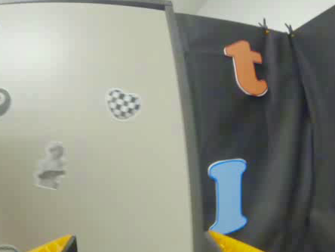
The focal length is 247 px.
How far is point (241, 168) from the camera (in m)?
0.91
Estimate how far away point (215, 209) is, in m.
0.86
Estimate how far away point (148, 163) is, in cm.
34.2
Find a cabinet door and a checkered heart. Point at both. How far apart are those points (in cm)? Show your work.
Cabinet door: at (75, 198), depth ≈ 30.2 cm
Checkered heart: at (123, 104), depth ≈ 35.7 cm
Difference in the image plane ≈ 15.6 cm
Depth difference = 35.7 − 30.2 = 5.5 cm
Straight-line distance = √(difference in the image plane² + depth difference²) = √(15.6² + 5.5²) = 16.5 cm
